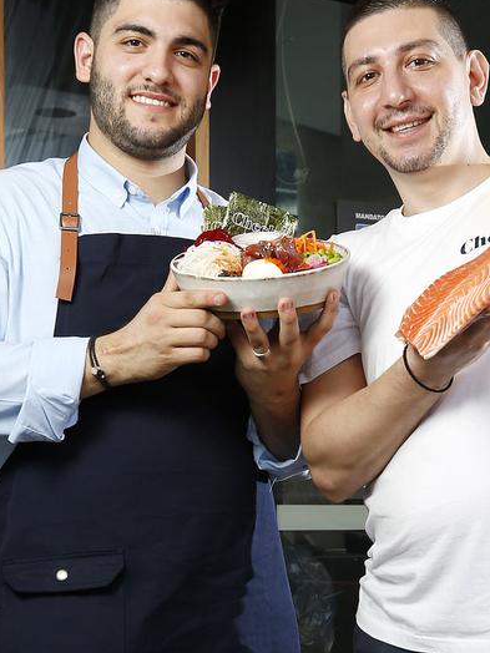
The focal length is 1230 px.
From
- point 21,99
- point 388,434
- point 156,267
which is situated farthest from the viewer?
point 21,99

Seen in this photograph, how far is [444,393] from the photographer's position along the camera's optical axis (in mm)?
1532

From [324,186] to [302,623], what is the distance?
3.85ft

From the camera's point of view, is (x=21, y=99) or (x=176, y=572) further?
(x=21, y=99)

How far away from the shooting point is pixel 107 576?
5.46 feet

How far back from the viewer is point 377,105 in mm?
1682

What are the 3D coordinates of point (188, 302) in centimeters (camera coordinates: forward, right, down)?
(151, -7, -3)

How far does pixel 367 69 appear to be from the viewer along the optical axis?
1.72 m

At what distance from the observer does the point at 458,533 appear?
149 cm

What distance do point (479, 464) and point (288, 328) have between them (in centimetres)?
28

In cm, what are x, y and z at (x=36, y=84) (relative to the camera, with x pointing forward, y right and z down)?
(296, -50, -58)

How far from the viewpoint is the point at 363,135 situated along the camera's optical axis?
5.66ft

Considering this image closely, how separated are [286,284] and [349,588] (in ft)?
6.70

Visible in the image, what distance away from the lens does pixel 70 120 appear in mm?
2986

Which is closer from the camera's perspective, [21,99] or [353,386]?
[353,386]

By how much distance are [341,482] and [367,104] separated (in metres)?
0.52

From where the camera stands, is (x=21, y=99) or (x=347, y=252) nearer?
(x=347, y=252)

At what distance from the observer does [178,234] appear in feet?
6.15

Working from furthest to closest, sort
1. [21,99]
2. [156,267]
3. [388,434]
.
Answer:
[21,99] → [156,267] → [388,434]

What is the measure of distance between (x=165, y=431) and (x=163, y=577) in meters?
0.20

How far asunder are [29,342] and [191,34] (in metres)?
0.53

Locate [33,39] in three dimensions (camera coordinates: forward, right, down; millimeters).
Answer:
(2965, -512, -694)

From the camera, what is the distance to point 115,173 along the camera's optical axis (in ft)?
6.08
